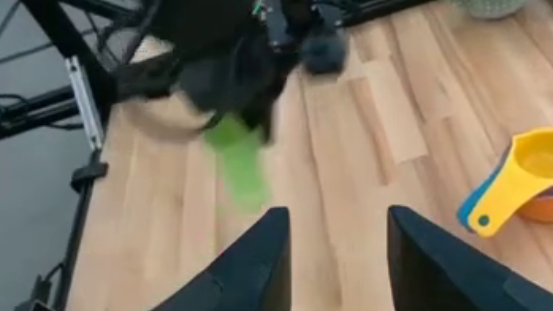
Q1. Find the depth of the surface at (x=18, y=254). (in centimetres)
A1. about 199.4 cm

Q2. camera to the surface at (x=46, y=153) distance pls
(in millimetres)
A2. about 2377 mm

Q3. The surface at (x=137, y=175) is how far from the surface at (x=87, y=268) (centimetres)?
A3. about 15.1 cm

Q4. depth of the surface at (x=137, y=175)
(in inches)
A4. about 29.8 in

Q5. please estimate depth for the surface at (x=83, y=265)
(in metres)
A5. about 0.672 m

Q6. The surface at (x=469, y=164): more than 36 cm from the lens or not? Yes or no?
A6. yes

